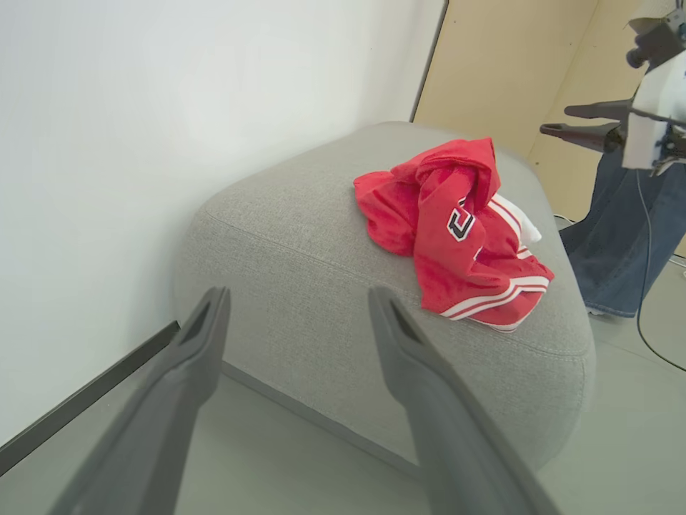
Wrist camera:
Of point (670,330) and point (224,272), nearest the camera position is point (224,272).
The actual distance between point (40,196) and point (191,48) is close to 0.255 meters.
Point (56,262) appears at a camera distance of 0.360 meters.
